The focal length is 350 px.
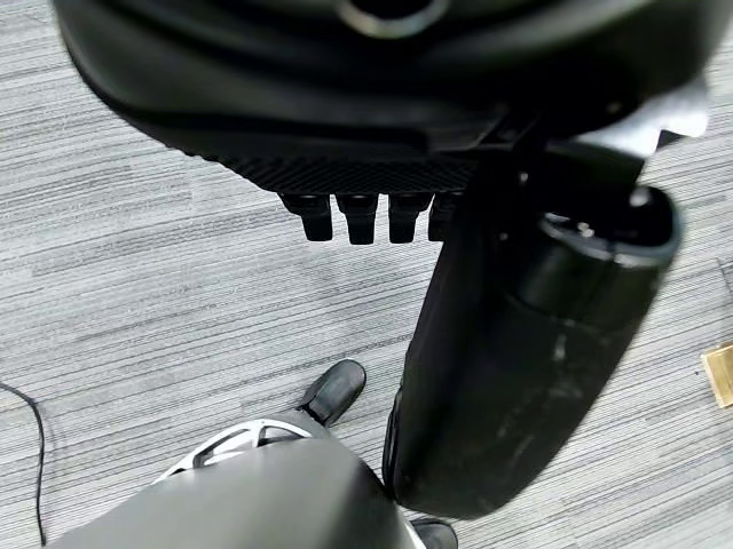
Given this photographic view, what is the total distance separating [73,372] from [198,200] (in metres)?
0.348

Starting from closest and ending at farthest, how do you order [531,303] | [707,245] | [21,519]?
[531,303] → [21,519] → [707,245]

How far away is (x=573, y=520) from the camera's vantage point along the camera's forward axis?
23.42 inches

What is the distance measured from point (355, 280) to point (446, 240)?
0.562 m

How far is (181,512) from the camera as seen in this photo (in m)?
0.095

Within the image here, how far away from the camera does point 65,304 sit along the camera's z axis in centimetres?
57.7

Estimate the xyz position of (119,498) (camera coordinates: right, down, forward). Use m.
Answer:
(-0.417, 0.336, 0.544)

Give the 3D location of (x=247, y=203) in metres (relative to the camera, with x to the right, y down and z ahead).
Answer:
(-0.245, -0.151, 0.627)

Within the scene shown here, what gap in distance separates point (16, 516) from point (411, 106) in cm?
86.2

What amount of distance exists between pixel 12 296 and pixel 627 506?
1.114 metres

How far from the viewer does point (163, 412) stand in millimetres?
566

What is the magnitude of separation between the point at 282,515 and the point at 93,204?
0.734m

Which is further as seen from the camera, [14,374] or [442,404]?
[14,374]

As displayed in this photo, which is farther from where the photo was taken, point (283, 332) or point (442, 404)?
point (283, 332)

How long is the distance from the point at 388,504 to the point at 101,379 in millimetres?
671

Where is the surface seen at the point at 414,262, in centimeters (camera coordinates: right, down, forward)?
(5.6, -4.4, 63.6)

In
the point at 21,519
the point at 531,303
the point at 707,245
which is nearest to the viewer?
the point at 531,303

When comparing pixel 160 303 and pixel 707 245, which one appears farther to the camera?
pixel 707 245

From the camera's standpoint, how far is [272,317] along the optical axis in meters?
0.601

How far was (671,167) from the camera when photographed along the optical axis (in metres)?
0.726

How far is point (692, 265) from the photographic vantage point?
69.3cm

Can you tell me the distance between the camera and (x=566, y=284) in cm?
4.4

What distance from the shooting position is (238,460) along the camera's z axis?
13.2cm
